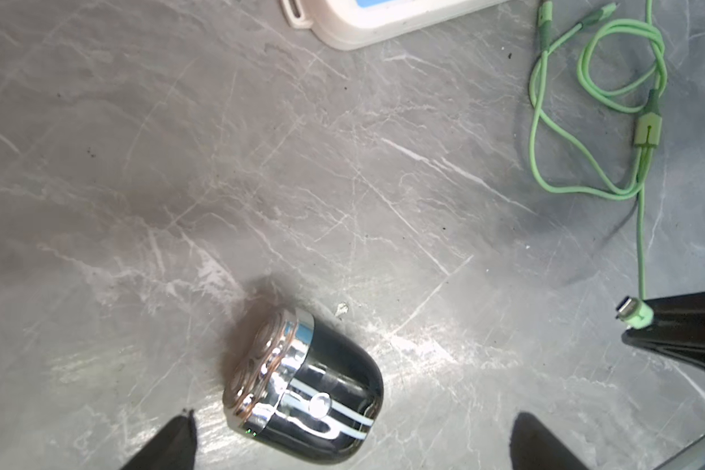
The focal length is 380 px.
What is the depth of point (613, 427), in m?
0.295
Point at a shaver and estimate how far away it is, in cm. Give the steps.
Location: (305, 387)
Edge pixels: (245, 355), (371, 428)
Size in the image = sqrt((371 - 245)**2 + (428 - 355)**2) = 146 px
True size ~ 6.9 cm
Depth = focal length * true size / size in the image = 380 * 6.9 / 146 = 18.0 cm
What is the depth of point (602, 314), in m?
0.286
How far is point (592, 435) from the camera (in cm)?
28.6
